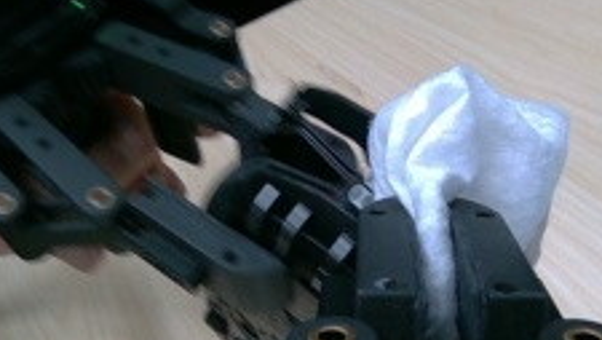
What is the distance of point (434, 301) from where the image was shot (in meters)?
0.086

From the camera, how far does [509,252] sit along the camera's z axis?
0.078 meters

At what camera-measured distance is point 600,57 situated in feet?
1.158

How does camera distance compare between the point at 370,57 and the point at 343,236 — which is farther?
the point at 370,57

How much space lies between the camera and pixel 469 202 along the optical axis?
96 millimetres

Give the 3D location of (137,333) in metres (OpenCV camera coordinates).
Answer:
(-0.079, 0.080, 0.291)

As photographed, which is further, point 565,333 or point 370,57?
point 370,57

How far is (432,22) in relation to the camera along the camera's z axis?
443 mm

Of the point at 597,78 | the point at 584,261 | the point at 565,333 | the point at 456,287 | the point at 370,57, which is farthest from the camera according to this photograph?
the point at 370,57

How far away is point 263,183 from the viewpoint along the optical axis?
141 mm

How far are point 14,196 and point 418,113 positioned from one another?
10.1 centimetres

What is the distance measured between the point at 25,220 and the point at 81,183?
16 mm

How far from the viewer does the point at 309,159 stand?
151mm

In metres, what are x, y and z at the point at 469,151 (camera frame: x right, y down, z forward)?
(0.029, -0.003, 0.098)

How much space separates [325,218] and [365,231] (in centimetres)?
5.0

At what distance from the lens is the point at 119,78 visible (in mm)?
184

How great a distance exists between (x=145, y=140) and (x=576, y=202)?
0.657 ft

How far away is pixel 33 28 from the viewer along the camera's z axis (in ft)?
0.570

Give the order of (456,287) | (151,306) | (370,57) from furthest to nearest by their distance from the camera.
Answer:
(370,57) > (151,306) > (456,287)

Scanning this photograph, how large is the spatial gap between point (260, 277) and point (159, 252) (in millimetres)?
28

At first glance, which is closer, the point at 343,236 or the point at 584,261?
the point at 343,236

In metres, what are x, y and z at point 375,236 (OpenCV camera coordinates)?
(0.011, 0.010, 0.086)
